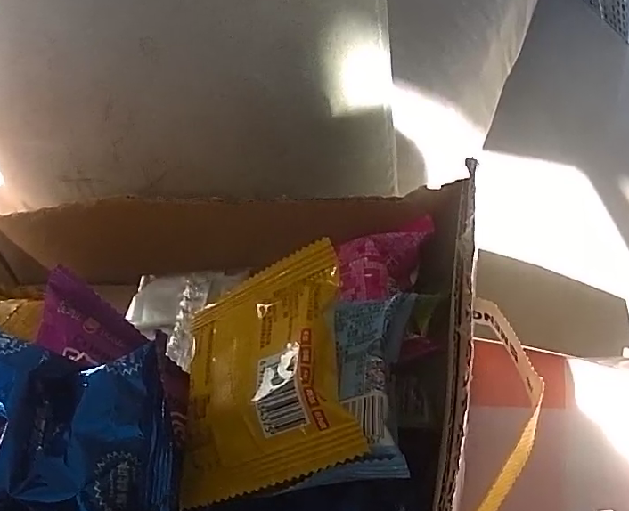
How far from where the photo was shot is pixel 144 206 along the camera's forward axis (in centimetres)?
32.2

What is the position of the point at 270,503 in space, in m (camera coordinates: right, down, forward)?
(-0.015, 0.081, 0.207)

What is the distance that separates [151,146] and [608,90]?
39.13 inches

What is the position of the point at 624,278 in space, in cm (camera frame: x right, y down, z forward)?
(37.4, 1.9, 74.5)

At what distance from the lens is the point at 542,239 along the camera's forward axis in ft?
2.648

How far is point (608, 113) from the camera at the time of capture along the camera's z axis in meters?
1.015

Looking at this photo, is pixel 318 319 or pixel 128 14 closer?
pixel 318 319

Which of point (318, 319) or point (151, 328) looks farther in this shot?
point (151, 328)

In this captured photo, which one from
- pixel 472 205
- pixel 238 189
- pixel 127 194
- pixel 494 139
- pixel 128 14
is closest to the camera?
pixel 472 205

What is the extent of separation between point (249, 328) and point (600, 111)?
97.4 centimetres

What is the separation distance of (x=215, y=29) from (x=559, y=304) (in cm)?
58.0

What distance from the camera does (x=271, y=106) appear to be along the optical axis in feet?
0.919

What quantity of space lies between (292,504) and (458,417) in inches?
2.70

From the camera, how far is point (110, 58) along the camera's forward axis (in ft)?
0.942

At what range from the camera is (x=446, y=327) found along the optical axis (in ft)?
0.779

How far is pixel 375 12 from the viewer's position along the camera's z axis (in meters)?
0.264

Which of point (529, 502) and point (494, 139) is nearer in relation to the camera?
point (529, 502)

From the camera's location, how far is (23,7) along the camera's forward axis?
28.3cm

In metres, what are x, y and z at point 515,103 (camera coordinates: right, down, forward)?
(0.325, -0.259, 1.050)

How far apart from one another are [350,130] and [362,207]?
3.5cm

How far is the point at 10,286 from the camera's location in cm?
37.9

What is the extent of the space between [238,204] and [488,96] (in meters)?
0.408

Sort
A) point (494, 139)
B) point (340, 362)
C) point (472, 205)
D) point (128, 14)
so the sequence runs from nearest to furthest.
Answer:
point (340, 362), point (472, 205), point (128, 14), point (494, 139)
